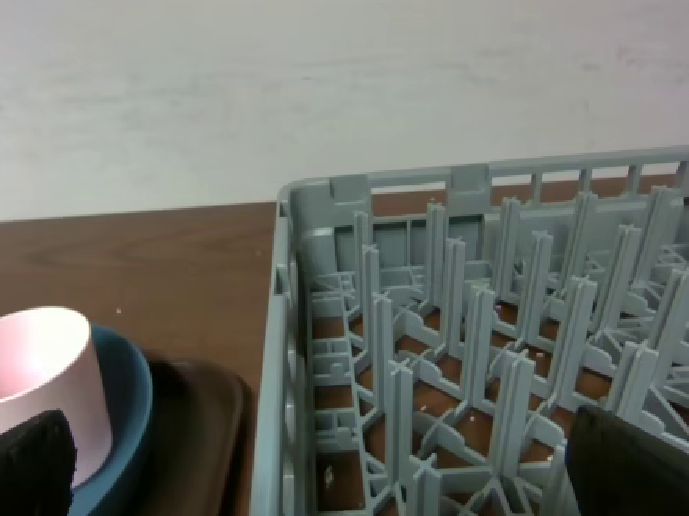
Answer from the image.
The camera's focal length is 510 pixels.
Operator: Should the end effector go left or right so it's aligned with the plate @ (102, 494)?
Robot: left
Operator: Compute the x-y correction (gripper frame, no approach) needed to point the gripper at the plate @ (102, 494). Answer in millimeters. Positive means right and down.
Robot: [-95, 119]
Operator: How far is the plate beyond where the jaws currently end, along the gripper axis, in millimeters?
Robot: 94
